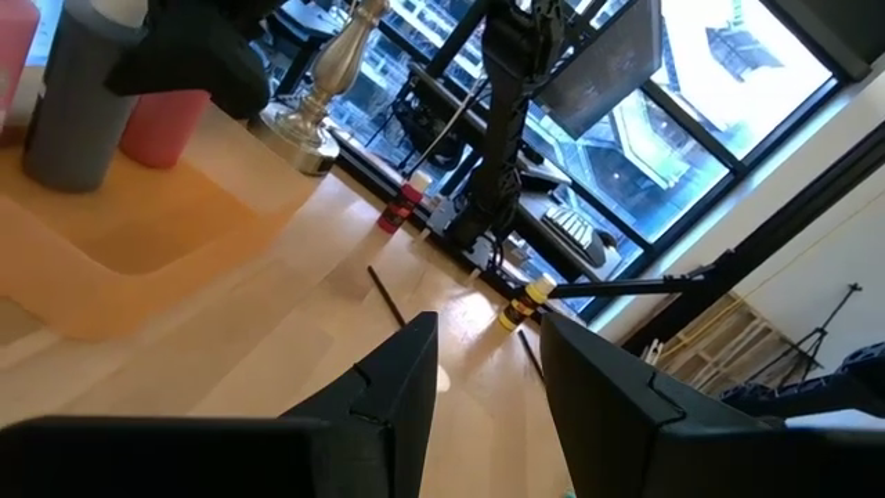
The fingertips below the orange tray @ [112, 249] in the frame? yes
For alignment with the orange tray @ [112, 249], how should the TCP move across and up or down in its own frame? left: 25.8 cm; down: 5.4 cm
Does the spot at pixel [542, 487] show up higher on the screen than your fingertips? no
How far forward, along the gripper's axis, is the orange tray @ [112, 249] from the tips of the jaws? about 21.2 cm
